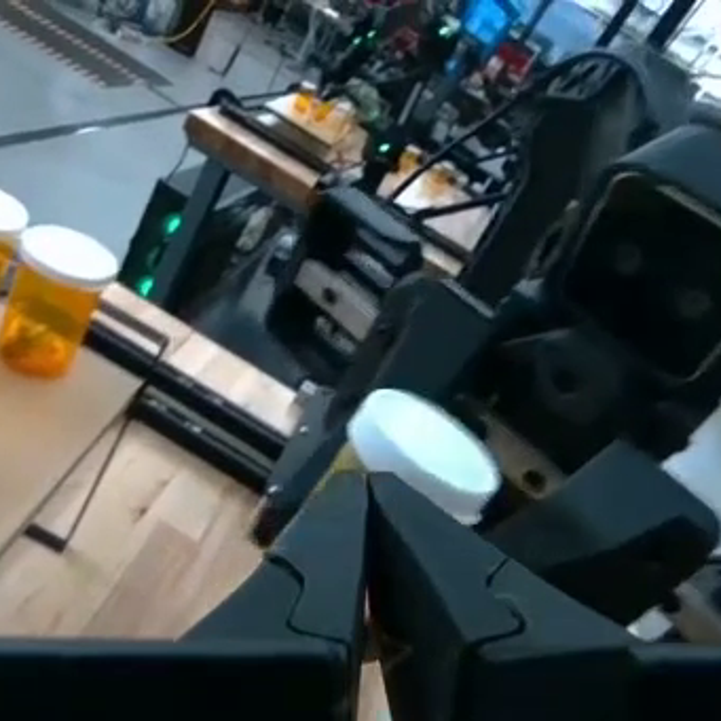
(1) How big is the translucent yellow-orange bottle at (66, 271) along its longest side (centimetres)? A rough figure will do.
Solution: Approx. 7 centimeters
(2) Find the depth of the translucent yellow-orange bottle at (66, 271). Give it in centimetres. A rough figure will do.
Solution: Approx. 31 centimeters
